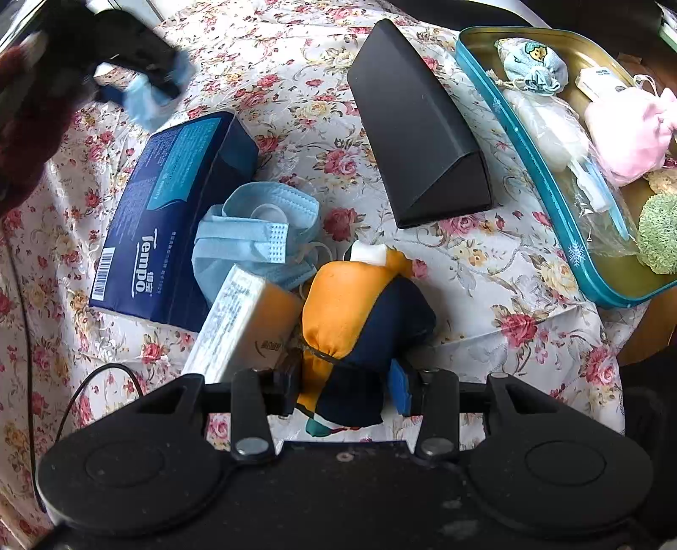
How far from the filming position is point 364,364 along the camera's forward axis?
5.02 inches

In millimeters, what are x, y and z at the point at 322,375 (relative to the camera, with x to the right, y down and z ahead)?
(-9, 40, 128)

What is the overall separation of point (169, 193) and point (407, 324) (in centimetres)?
15.9

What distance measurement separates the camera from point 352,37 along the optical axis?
0.811ft

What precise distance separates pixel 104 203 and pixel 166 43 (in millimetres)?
234

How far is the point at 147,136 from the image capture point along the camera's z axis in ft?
0.985

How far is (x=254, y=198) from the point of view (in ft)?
0.570

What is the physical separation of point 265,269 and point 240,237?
0.022 meters

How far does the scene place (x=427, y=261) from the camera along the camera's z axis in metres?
0.178

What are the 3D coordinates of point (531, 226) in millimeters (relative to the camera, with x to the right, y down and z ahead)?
(120, -34, 176)

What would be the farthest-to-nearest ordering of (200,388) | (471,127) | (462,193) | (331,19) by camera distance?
(331,19) > (471,127) > (462,193) > (200,388)

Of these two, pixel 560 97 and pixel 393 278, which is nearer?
pixel 393 278

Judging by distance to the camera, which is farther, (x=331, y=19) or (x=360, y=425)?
(x=331, y=19)

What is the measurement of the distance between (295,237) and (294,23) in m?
0.353

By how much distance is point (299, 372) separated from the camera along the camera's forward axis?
0.416 feet

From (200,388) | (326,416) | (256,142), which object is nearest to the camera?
(200,388)

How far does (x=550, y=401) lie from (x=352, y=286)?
8.8 cm

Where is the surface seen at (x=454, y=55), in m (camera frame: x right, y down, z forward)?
(0.107, -0.220, 0.239)

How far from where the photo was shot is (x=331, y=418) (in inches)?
5.06

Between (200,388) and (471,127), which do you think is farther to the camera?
(471,127)

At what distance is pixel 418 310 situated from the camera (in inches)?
5.34

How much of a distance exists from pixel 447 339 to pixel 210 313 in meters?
0.123

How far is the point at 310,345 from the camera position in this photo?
13.3cm
